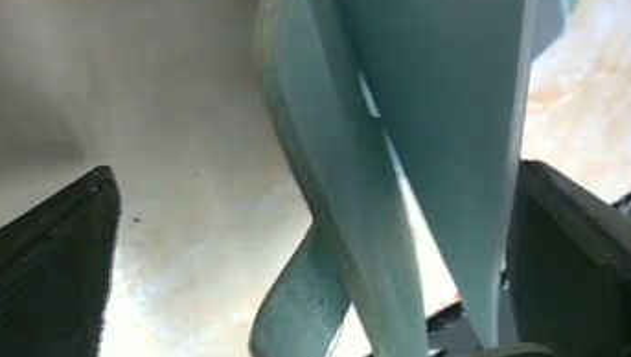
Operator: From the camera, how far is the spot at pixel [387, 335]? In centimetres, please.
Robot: 15.0 cm
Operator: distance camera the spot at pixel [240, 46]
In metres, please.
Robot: 0.169 m
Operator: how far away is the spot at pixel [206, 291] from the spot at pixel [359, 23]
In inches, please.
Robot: 3.1 in
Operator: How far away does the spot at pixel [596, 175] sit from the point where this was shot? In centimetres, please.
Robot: 30.8 cm
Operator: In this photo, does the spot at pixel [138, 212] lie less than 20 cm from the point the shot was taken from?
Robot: yes
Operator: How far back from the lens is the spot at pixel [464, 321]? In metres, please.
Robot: 0.278 m
